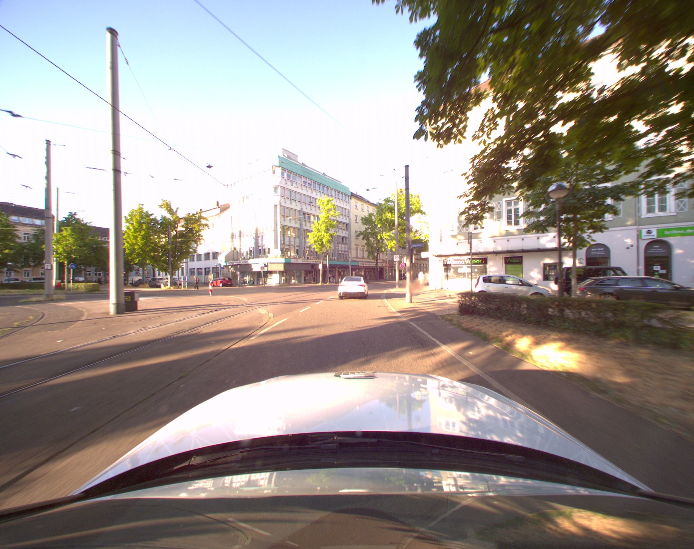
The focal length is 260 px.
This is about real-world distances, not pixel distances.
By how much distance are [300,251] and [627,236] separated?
124 ft

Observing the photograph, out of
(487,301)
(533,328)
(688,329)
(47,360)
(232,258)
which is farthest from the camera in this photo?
(232,258)

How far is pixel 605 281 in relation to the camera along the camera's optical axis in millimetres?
11922

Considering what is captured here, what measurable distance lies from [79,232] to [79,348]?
4277 centimetres

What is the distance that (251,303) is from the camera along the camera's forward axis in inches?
565

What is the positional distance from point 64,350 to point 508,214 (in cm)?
2662

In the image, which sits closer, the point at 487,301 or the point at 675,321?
the point at 675,321

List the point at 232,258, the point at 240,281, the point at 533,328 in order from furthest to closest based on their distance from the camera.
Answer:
the point at 232,258, the point at 240,281, the point at 533,328

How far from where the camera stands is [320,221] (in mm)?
41176

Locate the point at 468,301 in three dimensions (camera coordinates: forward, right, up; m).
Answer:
(9.09, 4.08, -0.98)

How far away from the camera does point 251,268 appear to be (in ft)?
129

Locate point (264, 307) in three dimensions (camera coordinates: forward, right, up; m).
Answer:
(12.64, -4.26, -1.64)

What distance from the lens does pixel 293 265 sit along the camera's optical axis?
3911 cm

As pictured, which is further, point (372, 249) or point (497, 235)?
point (372, 249)

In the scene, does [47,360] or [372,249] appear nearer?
[47,360]

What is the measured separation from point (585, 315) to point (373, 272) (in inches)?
2271

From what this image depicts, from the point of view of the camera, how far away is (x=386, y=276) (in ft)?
225

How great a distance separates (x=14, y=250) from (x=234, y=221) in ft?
81.4

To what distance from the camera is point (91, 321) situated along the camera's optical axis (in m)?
9.15

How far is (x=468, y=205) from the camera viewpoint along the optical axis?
263 inches

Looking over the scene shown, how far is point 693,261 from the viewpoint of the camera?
16.6 m

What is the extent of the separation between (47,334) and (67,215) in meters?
48.2

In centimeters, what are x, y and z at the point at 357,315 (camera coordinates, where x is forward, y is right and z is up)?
(1009, 22, -161)
